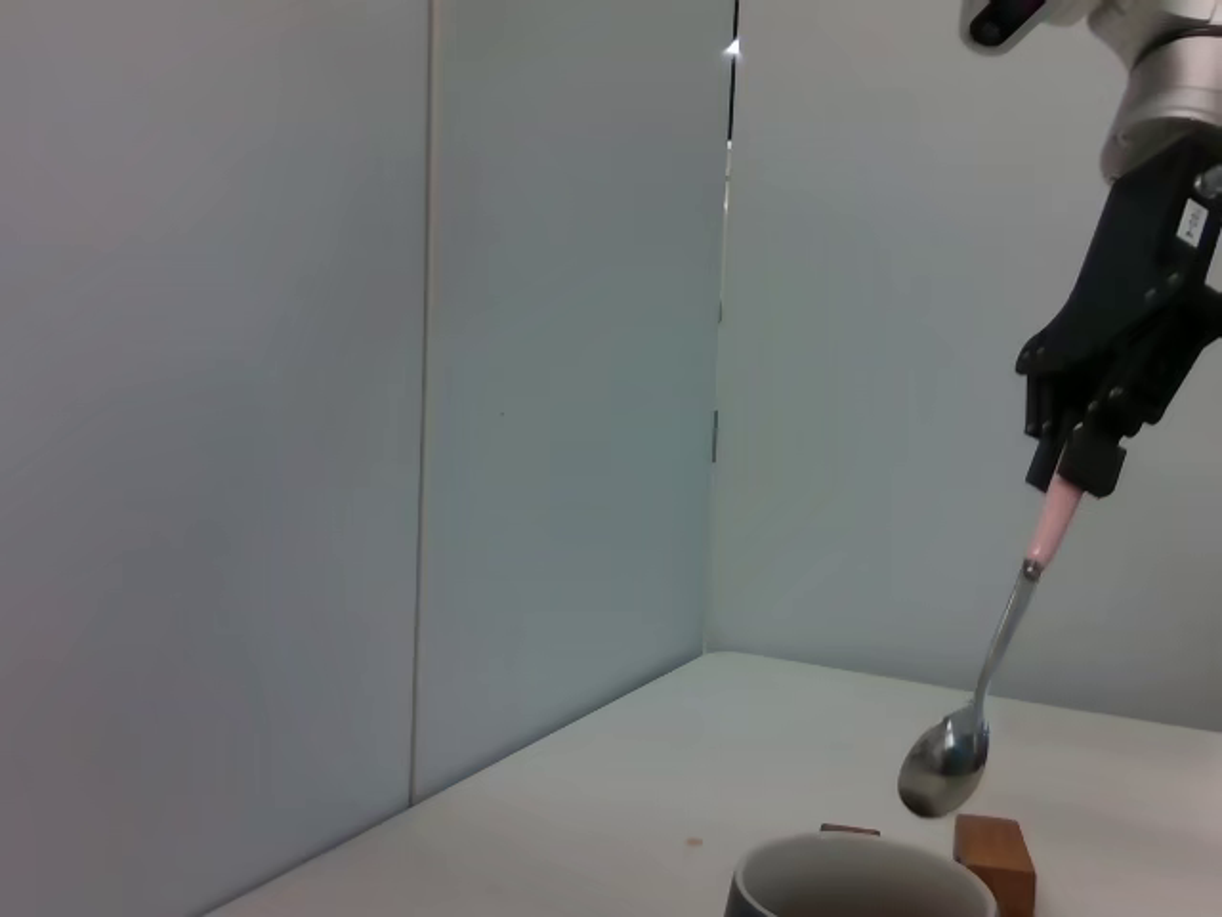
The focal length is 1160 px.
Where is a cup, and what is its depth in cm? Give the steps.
Position in the image: (825, 874)
Opposite edges: (734, 874), (974, 874)
Size in the image = 974 - 734 = 240 px
True size ≈ 7.5 cm
Distance = focal length × true size / size in the image = 1160 × 7.5 / 240 = 36.2 cm
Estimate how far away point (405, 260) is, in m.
0.598
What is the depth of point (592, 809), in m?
0.651
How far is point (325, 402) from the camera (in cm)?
55.3
